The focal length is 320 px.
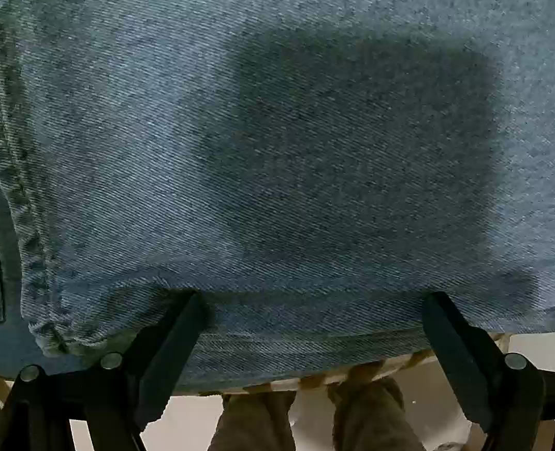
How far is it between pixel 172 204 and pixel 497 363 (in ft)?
0.447

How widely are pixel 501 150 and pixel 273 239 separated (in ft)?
0.386

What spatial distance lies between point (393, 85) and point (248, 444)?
2.148 ft

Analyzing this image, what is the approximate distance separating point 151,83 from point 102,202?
6.1 centimetres

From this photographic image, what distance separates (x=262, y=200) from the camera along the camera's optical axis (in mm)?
136

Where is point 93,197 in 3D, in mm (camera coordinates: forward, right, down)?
(138, -91, -13)

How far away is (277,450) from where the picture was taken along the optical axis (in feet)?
1.751

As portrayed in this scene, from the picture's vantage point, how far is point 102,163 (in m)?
0.134

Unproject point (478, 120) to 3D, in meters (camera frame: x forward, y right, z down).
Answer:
(0.121, 0.092, -0.048)

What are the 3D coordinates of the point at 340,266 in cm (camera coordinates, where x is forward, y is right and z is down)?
(14.1, 2.8, 1.9)

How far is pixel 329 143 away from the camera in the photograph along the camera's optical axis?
129 mm

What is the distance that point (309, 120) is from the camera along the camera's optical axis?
127 mm

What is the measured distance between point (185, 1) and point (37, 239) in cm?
14.2

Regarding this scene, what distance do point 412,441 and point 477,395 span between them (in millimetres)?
632

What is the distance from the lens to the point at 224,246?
0.465ft

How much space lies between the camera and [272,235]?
0.140 metres

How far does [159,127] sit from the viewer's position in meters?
0.129

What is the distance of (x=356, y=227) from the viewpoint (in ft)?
0.449
